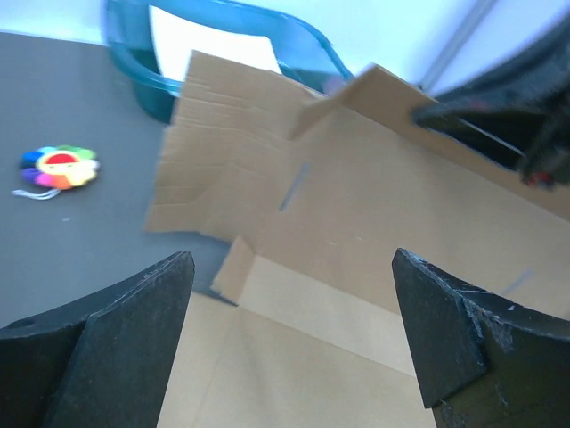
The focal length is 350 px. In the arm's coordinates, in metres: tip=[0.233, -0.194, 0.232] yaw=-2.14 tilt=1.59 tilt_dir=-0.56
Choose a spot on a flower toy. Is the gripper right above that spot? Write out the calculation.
Flower toy: pixel (60, 168)
Where the gripper would land: (205, 388)
Gap right in the picture ≈ -0.189 m
Gap up in the picture ≈ 0.188 m
Picture right, in the arm's axes = (cos(yaw), sin(yaw)) = (cos(-2.14), sin(-2.14)) = (-0.539, -0.842)
Picture up, in the arm's axes = (-sin(yaw), cos(yaw)) = (0.842, -0.539)
Move = gap right * picture right + gap up * picture up = -0.189 * (-0.539, -0.842) + 0.188 * (0.842, -0.539) = (0.260, 0.058) m
Target = tip + move = (0.233, -0.194) + (0.260, 0.058) = (0.493, -0.136) m
Length of the move = sqrt(0.260^2 + 0.058^2) = 0.266 m
Lined up (within 0.02 m)? 0.266 >= 0.02, so no
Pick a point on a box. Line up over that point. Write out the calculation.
Box: pixel (317, 183)
Where the gripper would land: (205, 388)
Gap right in the picture ≈ 0.056 m
Gap up in the picture ≈ 0.151 m
Picture right, in the arm's axes = (cos(yaw), sin(yaw)) = (cos(-2.14), sin(-2.14)) = (-0.539, -0.842)
Picture up, in the arm's axes = (-sin(yaw), cos(yaw)) = (0.842, -0.539)
Move = gap right * picture right + gap up * picture up = 0.056 * (-0.539, -0.842) + 0.151 * (0.842, -0.539) = (0.097, -0.129) m
Target = tip + move = (0.233, -0.194) + (0.097, -0.129) = (0.330, -0.323) m
Length of the move = sqrt(0.097^2 + (-0.129)^2) = 0.161 m
Lined up before the move (within 0.02 m)? 0.161 >= 0.02, so no
